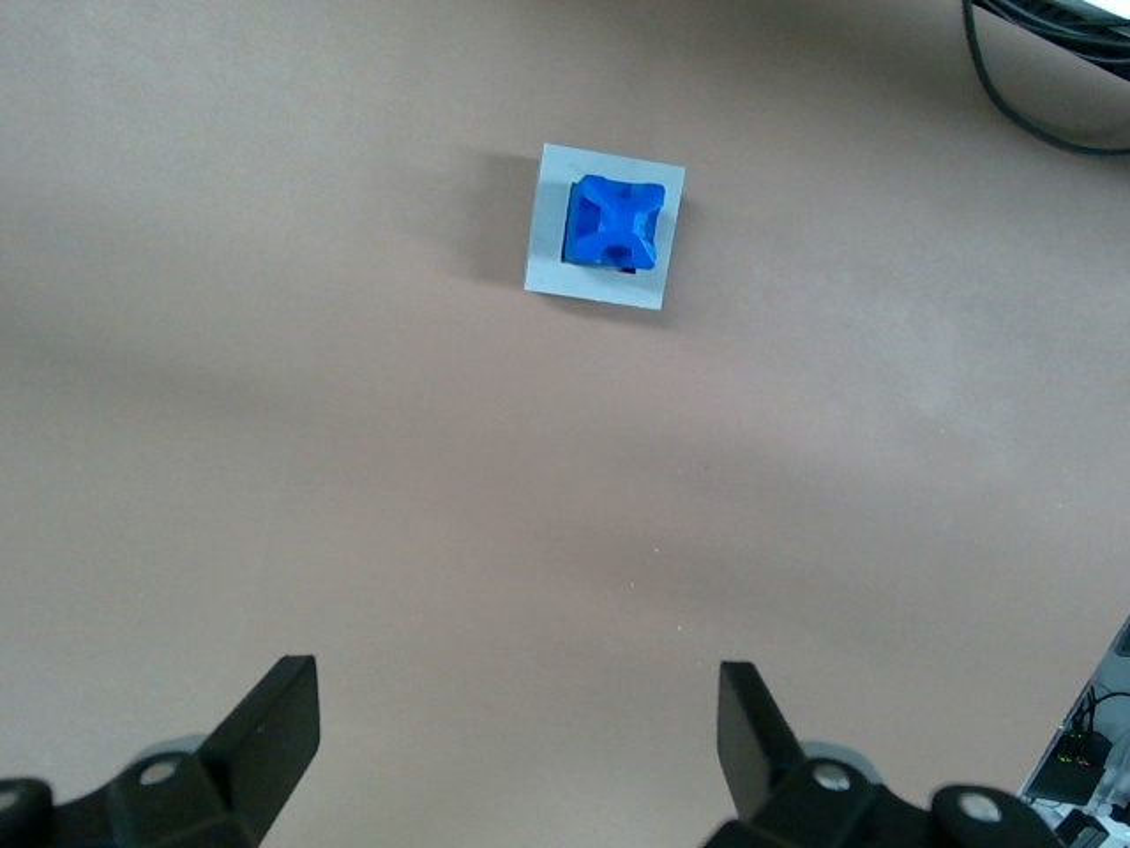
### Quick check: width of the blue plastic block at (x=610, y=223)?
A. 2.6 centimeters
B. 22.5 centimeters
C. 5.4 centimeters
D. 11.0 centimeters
C

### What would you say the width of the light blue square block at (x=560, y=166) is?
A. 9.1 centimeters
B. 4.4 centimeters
A

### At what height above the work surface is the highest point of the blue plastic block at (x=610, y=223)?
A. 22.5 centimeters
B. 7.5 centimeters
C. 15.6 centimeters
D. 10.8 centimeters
D

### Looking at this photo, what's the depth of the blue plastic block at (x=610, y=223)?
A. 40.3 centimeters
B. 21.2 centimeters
A

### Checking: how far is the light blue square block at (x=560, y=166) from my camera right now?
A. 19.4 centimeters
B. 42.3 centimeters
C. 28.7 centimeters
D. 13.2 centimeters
B

